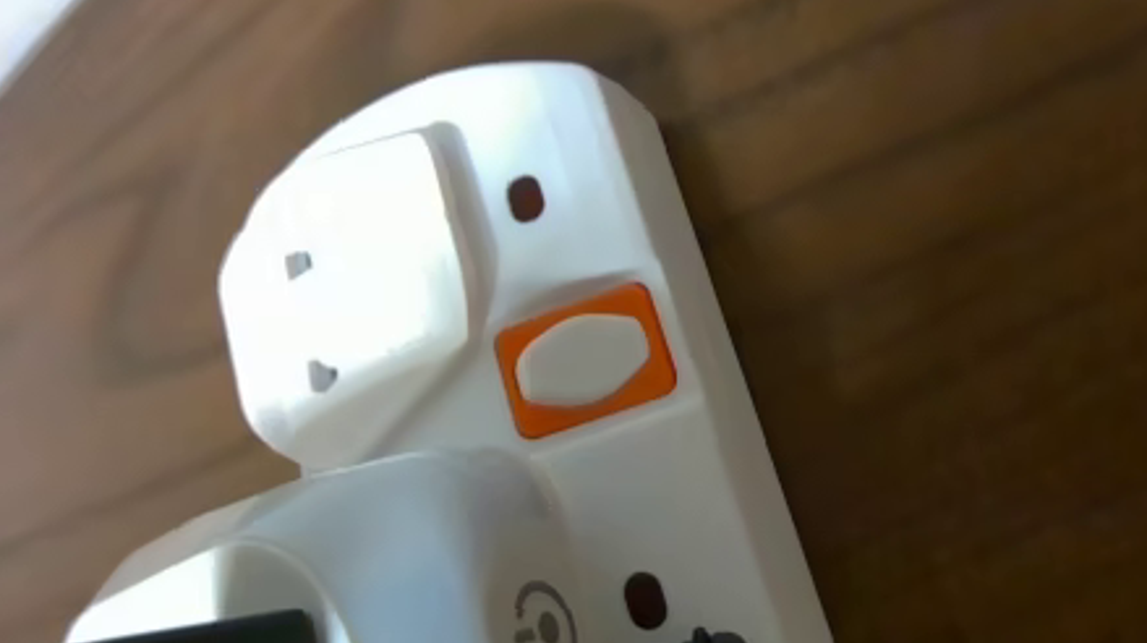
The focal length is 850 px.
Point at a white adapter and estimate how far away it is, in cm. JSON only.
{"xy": [529, 518], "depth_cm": 9.0}
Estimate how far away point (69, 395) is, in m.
0.207
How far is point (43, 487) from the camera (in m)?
0.211
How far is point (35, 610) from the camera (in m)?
0.210
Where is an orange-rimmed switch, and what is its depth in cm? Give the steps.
Pixel: (586, 367)
Endpoints: (505, 387), (661, 335)
Span in the image = √((661 − 505)² + (387 − 335)²) = 164 px
Physical span ≈ 2.2 cm
Depth = focal length × physical span ÷ span in the image = 850 × 2.2 ÷ 164 = 11.4 cm
